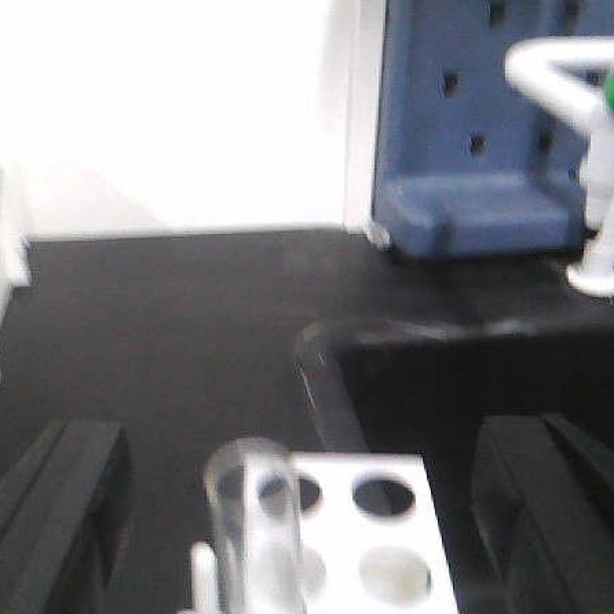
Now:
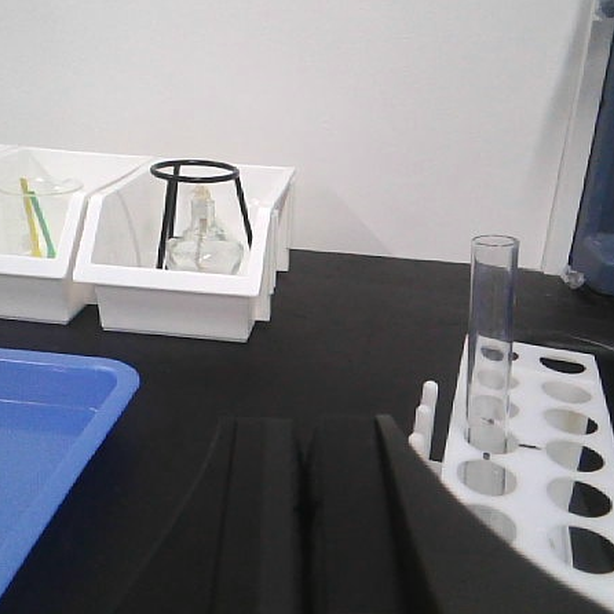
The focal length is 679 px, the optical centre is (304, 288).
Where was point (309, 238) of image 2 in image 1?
[56, 221]
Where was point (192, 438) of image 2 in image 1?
out of view
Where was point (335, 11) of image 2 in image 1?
out of view
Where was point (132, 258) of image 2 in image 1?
out of view
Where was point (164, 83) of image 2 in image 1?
out of view
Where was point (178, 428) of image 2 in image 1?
out of view
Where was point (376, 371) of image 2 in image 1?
[149, 441]
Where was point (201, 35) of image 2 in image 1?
out of view
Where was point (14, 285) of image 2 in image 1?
out of view
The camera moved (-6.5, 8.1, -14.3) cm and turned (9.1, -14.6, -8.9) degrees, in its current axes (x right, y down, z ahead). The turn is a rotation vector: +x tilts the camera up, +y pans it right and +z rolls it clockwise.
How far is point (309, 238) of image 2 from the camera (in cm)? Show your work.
Match in image 1: (56, 221)
Lens distortion: small
Corrected for the turn = (56, 221) rotated by (-9.1, 14.6, 8.9) degrees = (244, 308)
Parallax in y = 308 - 238 = 70 px
Pixels from centre = 308 - 288 = 20 px
Depth = (focal length * move down - pixels from centre * move ahead) / parallax = (679 * 8.1 - 20 * (-14.3)) / 70 = (5499.9 - (-286)) / 70 = 5785.9 / 70 = 82.7 cm
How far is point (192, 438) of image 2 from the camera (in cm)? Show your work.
Match in image 1: out of view, so can't triangulate
Depth by eye: about 43.9 cm
